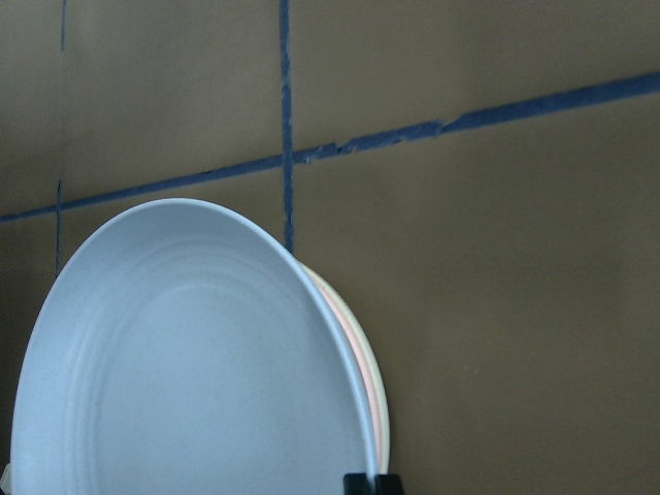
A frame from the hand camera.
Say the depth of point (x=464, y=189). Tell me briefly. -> Somewhere near 27.5 cm.
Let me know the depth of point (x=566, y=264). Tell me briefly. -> Point (x=566, y=264) sits about 24.1 cm away.
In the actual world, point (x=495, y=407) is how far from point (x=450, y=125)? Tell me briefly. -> Somewhere around 16.2 cm.
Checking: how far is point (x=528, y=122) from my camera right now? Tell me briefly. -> I'd say 25.5 cm.
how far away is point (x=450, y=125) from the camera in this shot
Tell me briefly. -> 28.2 cm, roughly.
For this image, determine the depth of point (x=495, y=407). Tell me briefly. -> 25.9 cm from the camera.
